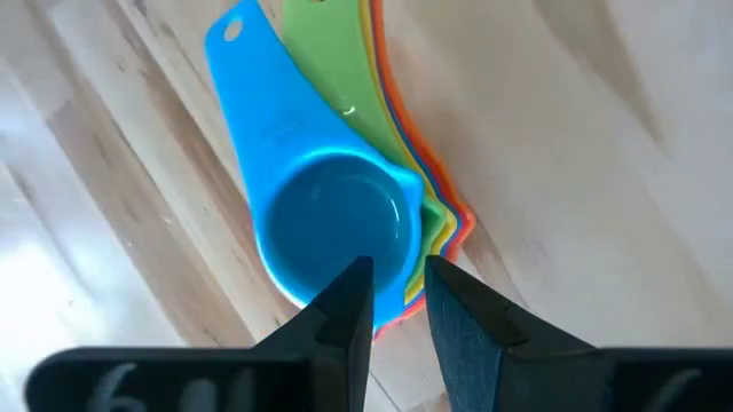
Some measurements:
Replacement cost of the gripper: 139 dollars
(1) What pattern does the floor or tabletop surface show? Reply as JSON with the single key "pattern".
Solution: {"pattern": "wood grain"}
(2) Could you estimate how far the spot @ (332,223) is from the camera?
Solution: 145 millimeters.
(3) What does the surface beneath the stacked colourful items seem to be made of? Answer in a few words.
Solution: Wood or wood-look planks
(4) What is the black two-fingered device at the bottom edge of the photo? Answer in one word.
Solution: Gripper
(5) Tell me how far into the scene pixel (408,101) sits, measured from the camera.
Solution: 193 millimeters.
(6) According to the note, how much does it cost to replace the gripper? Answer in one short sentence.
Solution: Replacing the gripper costs 139 dollars.
